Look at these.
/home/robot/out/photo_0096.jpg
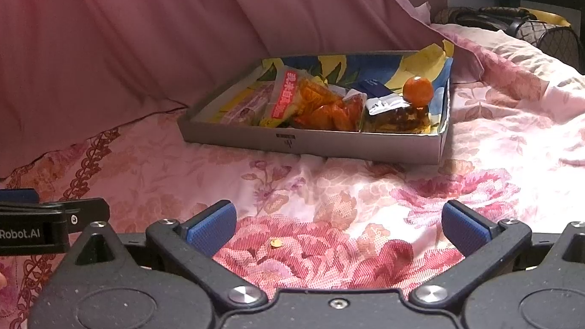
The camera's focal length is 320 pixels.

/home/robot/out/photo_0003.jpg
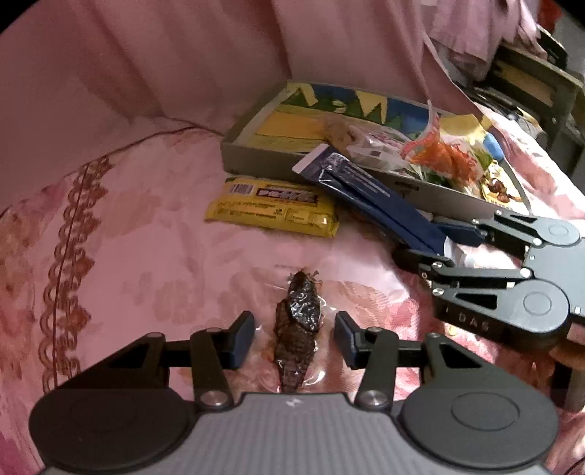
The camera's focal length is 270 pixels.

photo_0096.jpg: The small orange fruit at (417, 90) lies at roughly thirty-three centimetres from the camera.
